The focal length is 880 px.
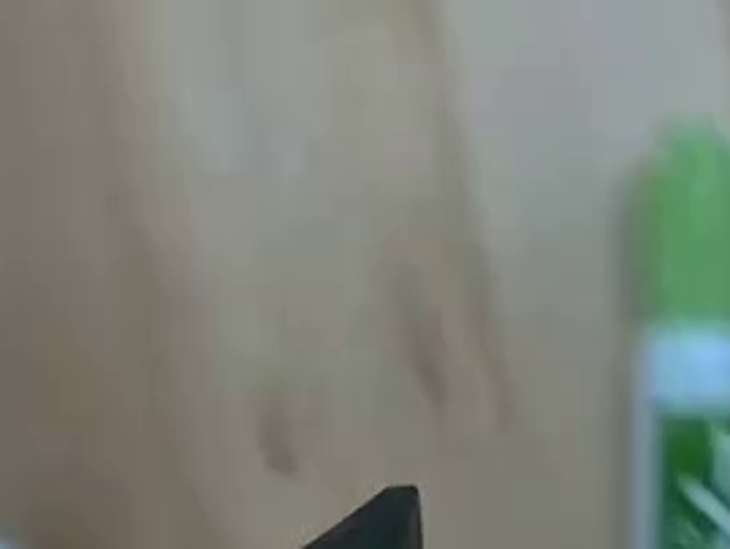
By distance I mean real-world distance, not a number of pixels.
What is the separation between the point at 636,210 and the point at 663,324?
0.021m

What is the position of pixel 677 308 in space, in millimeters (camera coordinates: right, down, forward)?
(46, 5, 126)

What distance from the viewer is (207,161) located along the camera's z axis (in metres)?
0.151

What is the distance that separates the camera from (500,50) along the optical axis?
143 millimetres

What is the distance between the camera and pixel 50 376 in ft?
0.505

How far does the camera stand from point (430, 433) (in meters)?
0.141

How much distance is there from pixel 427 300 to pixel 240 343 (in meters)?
0.031

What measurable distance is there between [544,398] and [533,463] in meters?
0.011

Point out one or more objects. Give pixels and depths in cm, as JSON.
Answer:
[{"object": "single green-and-white marker", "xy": [698, 501], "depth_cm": 11.8}]

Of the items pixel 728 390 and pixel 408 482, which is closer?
pixel 728 390

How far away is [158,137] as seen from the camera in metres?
0.153

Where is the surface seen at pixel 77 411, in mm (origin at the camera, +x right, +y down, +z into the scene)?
(-46, 23, 153)

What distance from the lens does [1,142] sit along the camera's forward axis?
158 millimetres

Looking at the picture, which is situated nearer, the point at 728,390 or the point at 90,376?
the point at 728,390

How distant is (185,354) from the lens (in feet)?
0.492

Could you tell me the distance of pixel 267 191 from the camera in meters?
0.149

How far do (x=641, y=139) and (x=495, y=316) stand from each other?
1.44 inches
